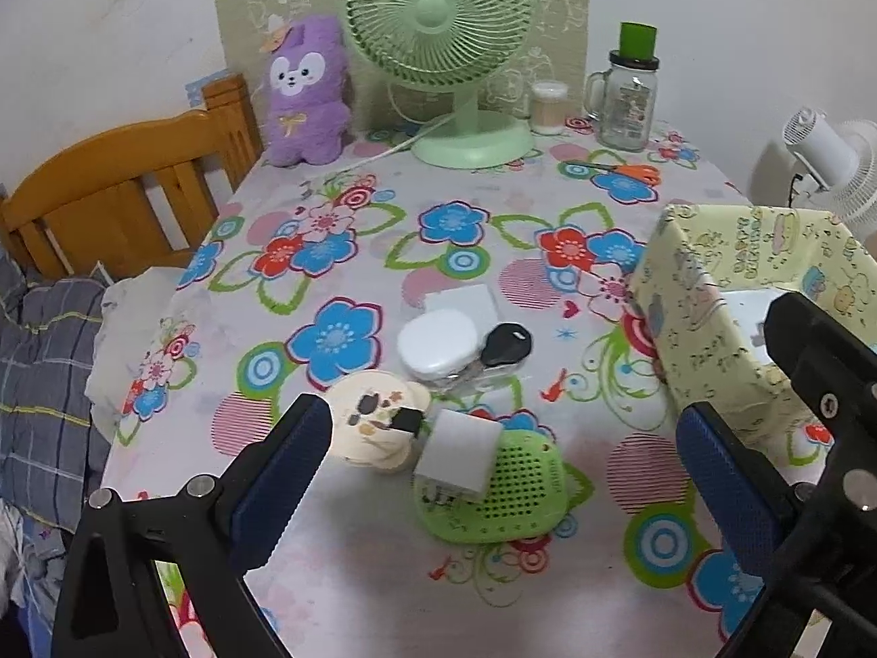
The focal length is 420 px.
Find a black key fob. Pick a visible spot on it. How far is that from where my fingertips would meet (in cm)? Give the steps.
Where the fingertips would meet: pixel (500, 388), depth ~ 13.1 cm
Black key fob: pixel (507, 345), depth ~ 27.2 cm
Forward = object depth - fingertip depth = 27.2 - 13.1 = 14.1 cm
Right of the fingertips ~ 0.4 cm
Down from the fingertips ~ 0.9 cm
Straight-line distance = sqrt(forward**2 + right**2 + down**2) = sqrt(14.1**2 + 0.4**2 + 0.9**2) = 14.1 cm
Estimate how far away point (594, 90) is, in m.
0.633
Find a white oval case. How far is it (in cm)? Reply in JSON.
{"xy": [438, 345], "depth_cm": 25.8}
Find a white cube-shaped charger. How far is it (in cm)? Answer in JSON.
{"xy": [460, 453], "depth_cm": 21.8}
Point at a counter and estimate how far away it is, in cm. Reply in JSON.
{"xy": [375, 572], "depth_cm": 18.9}
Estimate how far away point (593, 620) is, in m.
0.169
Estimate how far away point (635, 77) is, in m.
0.501
